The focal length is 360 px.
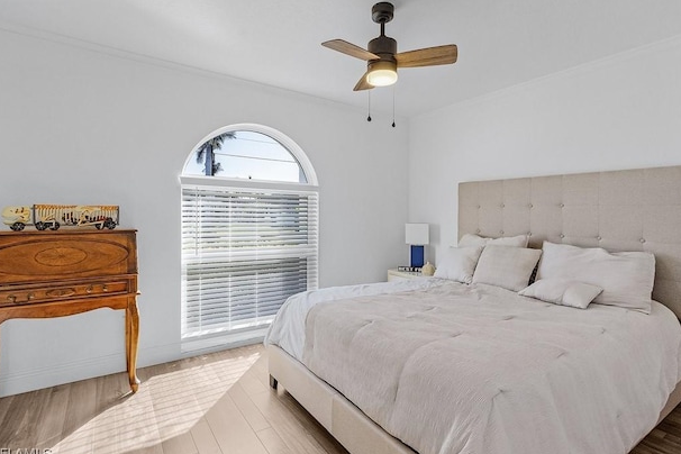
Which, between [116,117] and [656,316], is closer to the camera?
[656,316]

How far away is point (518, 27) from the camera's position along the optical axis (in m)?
2.43

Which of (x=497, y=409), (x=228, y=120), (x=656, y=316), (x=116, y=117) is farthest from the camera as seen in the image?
(x=228, y=120)

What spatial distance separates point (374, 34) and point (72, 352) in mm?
3254

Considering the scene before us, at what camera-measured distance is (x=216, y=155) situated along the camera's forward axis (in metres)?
3.49

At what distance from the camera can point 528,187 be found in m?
3.35

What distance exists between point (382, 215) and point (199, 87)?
2.48 m

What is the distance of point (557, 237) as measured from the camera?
315 cm

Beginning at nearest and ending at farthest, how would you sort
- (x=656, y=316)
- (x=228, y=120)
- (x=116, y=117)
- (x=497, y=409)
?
(x=497, y=409) < (x=656, y=316) < (x=116, y=117) < (x=228, y=120)

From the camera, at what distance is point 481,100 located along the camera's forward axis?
3.82 metres

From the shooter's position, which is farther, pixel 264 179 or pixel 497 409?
pixel 264 179

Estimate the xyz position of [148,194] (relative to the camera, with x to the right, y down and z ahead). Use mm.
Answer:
(-1619, -271, 3011)

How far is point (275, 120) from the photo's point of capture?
12.1 ft

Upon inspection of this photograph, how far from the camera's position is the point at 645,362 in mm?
1912

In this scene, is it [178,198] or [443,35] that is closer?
[443,35]

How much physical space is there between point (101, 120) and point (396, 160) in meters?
3.18

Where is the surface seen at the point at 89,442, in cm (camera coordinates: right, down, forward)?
(-143, 123, 202)

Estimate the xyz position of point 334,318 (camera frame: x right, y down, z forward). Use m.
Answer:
(-0.04, 0.54, 2.14)

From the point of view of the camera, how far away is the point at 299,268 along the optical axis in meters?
4.01

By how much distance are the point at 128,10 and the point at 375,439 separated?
283 centimetres

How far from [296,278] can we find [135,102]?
7.38 ft

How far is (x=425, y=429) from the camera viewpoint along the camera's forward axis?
1414 millimetres

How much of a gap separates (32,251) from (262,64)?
2151 mm
